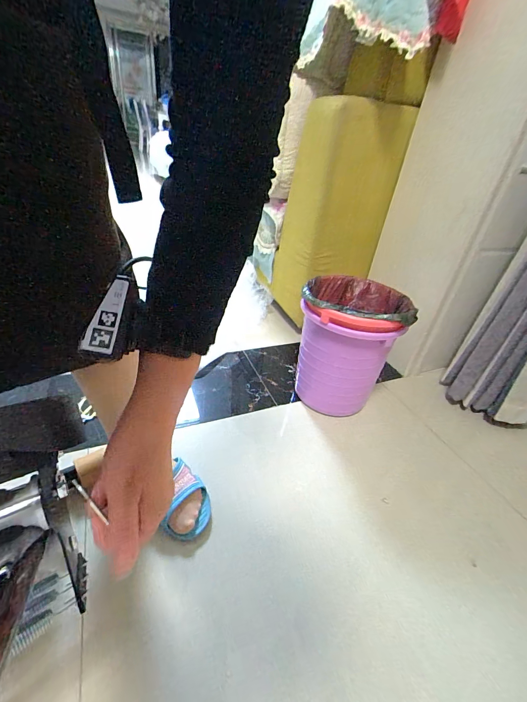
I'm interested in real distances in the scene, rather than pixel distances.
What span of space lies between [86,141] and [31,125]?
0.047 meters

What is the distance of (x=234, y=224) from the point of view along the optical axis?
10.71 inches

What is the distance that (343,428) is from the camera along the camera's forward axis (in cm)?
112.1

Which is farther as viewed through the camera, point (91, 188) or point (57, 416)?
point (91, 188)

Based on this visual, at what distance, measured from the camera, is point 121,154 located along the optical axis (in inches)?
14.06

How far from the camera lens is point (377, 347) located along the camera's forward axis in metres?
0.701

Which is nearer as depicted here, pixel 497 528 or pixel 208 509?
pixel 208 509

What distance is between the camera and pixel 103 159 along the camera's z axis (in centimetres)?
35.2

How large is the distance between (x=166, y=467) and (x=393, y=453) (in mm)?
855

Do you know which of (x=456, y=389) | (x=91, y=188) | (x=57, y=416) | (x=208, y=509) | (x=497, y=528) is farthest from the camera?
(x=456, y=389)

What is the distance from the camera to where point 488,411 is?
0.854 meters

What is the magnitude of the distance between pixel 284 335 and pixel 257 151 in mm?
941

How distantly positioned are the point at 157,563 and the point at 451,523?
2.207 feet

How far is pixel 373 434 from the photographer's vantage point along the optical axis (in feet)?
3.357

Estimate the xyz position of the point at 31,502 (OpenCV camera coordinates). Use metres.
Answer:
(-0.173, 0.113, 0.236)

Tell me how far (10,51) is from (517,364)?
3.042 ft

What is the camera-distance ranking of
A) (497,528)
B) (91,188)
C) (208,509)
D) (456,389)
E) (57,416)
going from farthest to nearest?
(456,389) > (497,528) > (208,509) > (91,188) > (57,416)

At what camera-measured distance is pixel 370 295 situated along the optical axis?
816 mm

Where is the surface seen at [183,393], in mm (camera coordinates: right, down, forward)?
(-68, 36, 268)

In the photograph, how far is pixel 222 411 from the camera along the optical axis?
82.3 centimetres

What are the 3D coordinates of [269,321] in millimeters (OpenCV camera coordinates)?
(23, -116, 1240)

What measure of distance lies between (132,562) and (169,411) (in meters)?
0.114

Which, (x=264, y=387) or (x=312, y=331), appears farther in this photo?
(x=264, y=387)
